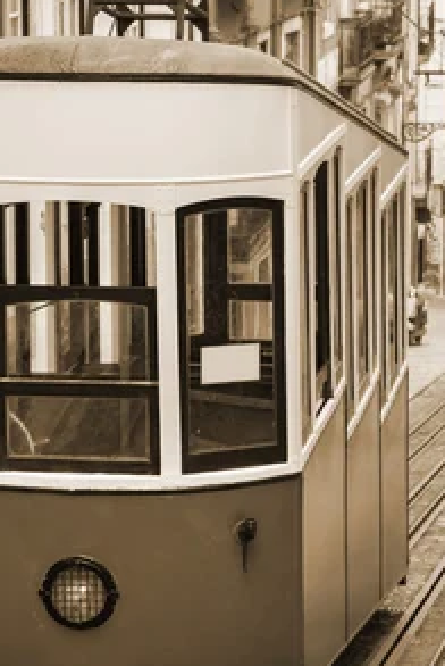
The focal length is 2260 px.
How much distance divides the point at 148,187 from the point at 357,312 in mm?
2172

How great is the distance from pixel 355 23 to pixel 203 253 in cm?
3001

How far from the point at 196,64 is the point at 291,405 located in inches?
53.9

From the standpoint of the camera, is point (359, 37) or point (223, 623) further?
point (359, 37)

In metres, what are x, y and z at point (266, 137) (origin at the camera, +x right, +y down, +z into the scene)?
(0.17, -0.75, 8.66)

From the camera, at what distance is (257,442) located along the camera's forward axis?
28.6ft

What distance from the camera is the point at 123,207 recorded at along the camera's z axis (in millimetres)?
8524

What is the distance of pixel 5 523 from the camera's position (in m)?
8.64

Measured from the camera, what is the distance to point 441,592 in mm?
14272

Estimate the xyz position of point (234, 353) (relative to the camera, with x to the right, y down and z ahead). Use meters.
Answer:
(0.05, 0.08, 8.65)

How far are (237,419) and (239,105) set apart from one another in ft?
3.94

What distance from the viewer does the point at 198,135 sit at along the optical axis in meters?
8.53

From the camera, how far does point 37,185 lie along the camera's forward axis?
8529 millimetres

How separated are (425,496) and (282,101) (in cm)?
1121

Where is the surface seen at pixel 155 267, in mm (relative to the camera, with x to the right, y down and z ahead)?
(-252, -248, 8488)

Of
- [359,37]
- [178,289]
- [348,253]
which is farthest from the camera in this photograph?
[359,37]

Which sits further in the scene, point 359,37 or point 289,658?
point 359,37

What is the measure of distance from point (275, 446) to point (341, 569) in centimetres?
150

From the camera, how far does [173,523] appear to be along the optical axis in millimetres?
8568

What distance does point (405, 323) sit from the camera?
1266 cm

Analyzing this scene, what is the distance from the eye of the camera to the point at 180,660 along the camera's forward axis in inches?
343

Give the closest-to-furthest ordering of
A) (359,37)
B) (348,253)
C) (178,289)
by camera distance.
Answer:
(178,289) → (348,253) → (359,37)

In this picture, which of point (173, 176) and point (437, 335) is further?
point (437, 335)
